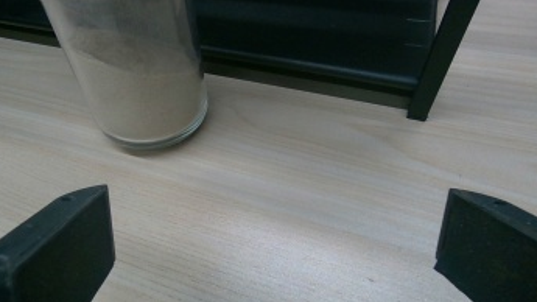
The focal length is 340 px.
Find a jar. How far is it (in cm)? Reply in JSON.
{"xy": [128, 64], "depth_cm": 19.8}
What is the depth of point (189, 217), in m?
0.210
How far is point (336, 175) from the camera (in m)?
0.230
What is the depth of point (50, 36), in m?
0.406
